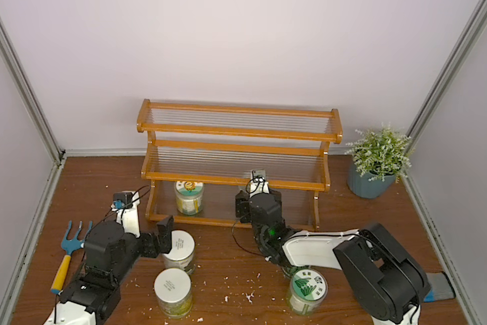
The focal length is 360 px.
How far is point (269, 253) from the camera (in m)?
0.78
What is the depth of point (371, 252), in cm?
60.4
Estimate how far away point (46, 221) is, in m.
1.08
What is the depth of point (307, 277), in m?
0.85
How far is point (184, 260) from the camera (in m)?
0.89
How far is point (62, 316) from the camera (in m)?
0.55
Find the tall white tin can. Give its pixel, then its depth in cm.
(172, 286), 82.6 cm
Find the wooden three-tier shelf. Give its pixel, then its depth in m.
(219, 149), 1.022 m
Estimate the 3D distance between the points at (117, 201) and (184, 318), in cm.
36.3
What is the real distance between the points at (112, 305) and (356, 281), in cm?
40.0
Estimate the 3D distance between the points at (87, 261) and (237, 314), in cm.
42.9
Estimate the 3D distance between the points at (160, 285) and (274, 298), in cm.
29.1
